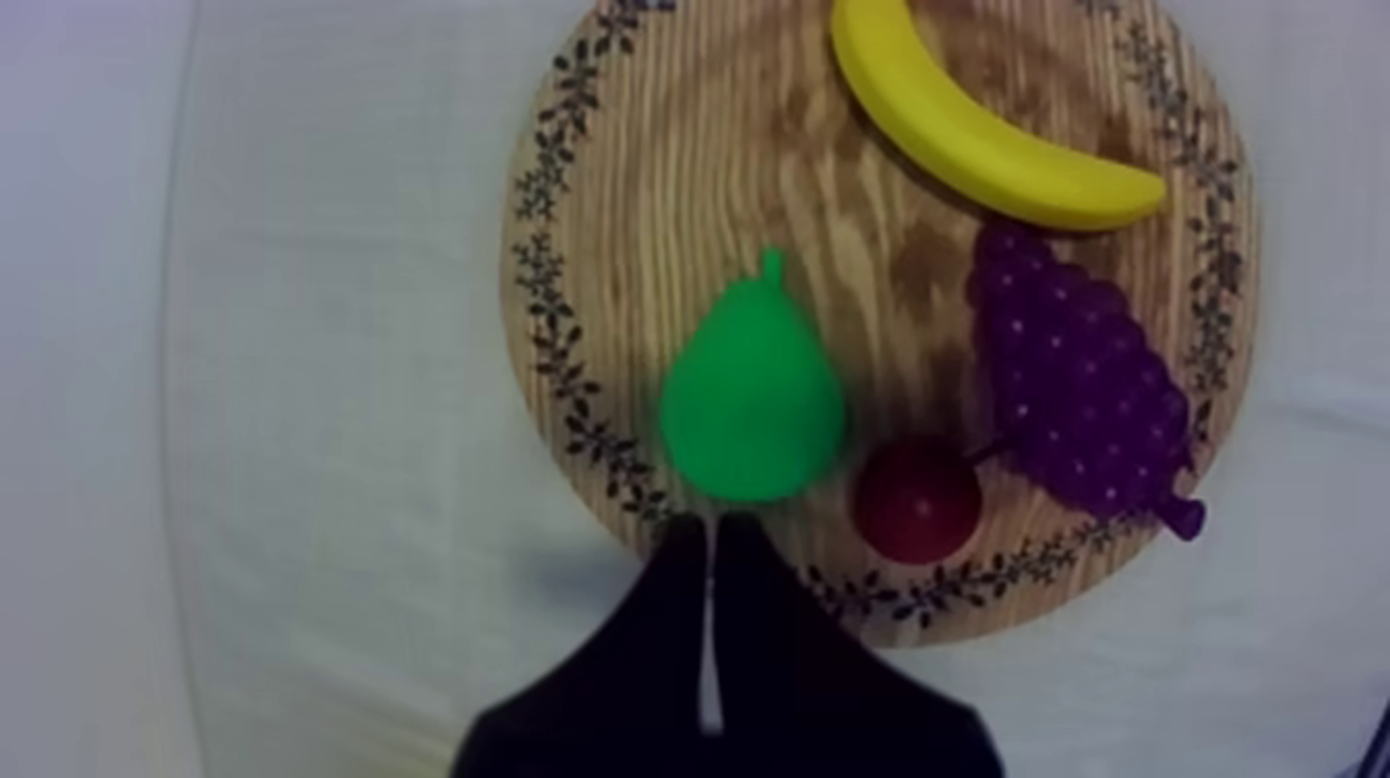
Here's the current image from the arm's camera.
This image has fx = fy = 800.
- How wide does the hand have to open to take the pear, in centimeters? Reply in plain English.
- Best guess: 6.8 centimeters.
